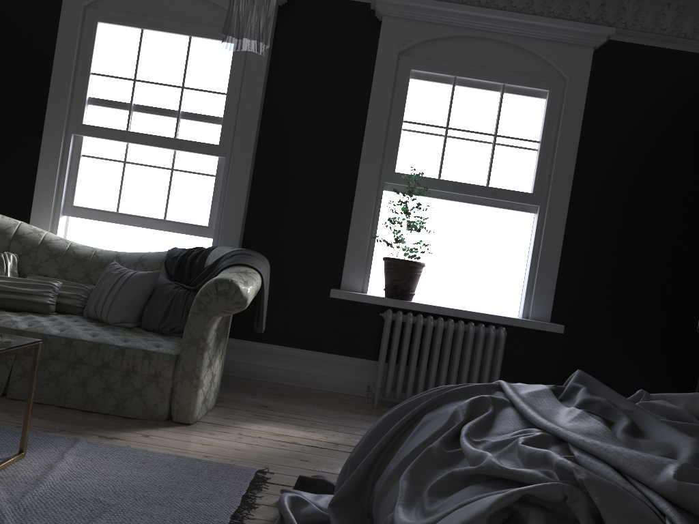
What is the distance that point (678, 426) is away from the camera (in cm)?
234

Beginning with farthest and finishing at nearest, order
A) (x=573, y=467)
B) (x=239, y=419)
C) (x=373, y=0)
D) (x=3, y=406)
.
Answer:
(x=373, y=0), (x=239, y=419), (x=3, y=406), (x=573, y=467)

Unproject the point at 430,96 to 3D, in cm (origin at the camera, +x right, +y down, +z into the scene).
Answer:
(71, -155, 529)

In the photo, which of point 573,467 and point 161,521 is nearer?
point 573,467

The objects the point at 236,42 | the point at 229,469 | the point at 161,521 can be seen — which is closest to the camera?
the point at 236,42

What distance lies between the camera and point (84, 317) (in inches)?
177

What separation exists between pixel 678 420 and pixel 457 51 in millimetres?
3768

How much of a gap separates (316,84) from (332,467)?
3.42 meters

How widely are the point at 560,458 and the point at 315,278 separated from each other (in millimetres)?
3984

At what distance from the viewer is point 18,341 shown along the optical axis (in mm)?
2724

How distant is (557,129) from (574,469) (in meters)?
4.38

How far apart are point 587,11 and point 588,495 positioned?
5.03 meters

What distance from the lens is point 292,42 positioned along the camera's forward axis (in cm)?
538

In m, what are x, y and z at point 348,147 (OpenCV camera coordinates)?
(-0.01, -1.13, 5.39)

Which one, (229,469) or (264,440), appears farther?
(264,440)

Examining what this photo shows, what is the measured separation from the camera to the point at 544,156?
5258 mm

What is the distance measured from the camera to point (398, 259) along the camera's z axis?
5.06m

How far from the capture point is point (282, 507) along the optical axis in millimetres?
2535

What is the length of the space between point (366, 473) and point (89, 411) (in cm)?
201

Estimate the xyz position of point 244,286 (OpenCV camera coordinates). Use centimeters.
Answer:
(-66, 8, 377)

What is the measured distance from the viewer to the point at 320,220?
5.40 m

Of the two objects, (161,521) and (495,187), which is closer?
(161,521)

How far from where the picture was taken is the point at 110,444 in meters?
3.19
